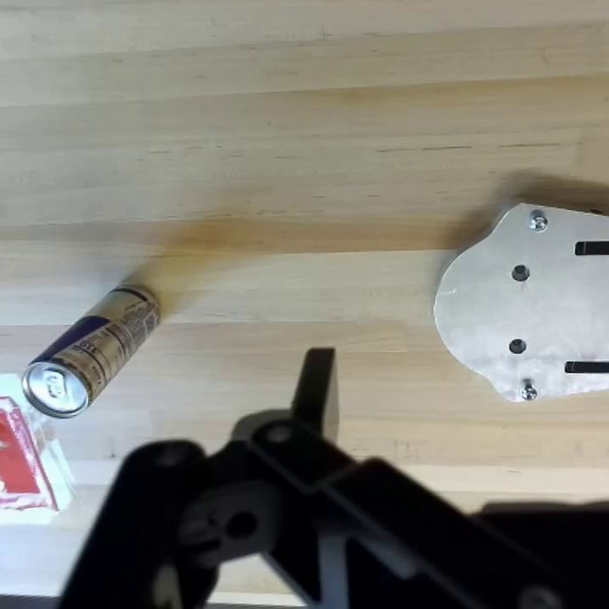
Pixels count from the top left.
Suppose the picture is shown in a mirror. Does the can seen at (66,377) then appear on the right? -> yes
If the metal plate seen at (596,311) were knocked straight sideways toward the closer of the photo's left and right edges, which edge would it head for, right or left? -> right
